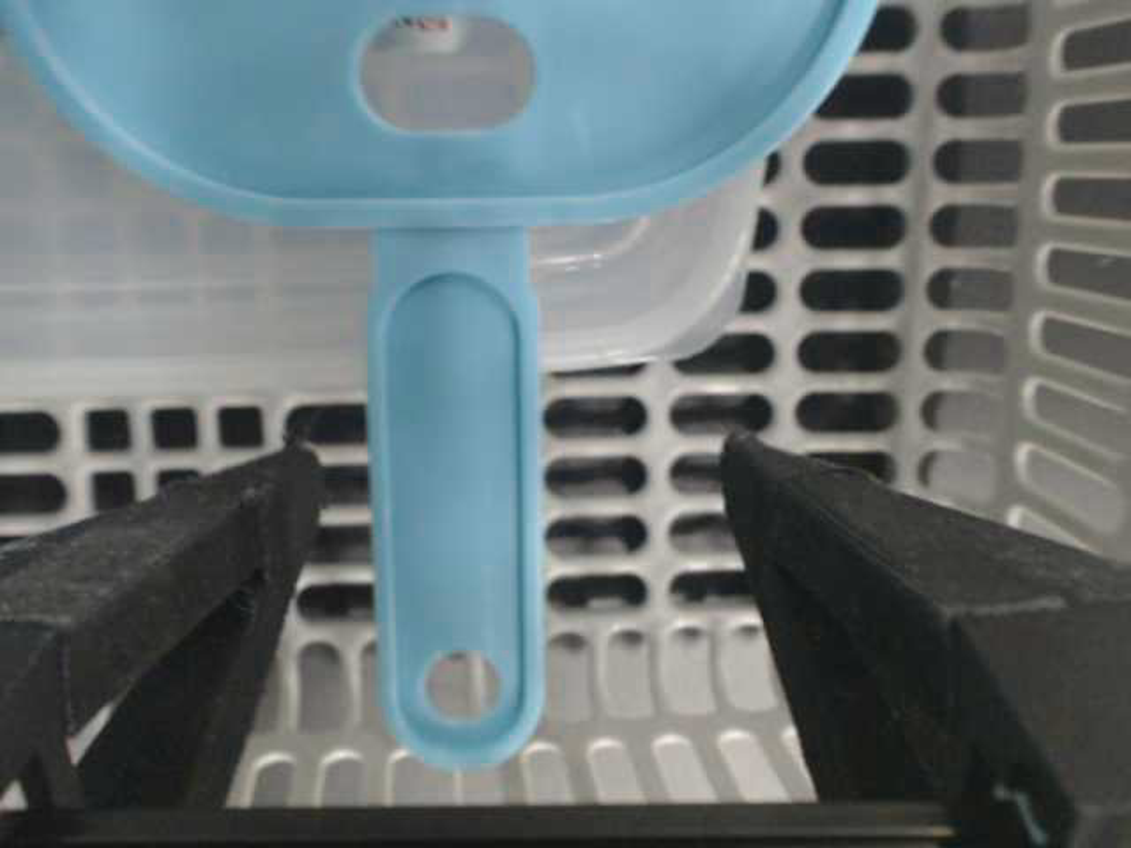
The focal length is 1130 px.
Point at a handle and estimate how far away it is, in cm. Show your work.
Pixel: (453, 308)
Endpoints: (451, 229), (460, 766)
Apparent span = sqrt((460 - 451)**2 + (766 - 229)**2) = 537 px
Physical span ~ 8.3 cm
Depth = focal length * physical span / apparent span = 1130 * 8.3 / 537 = 17.5 cm
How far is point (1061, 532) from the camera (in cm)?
22.9
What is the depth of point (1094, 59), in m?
0.211
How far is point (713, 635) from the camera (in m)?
0.267
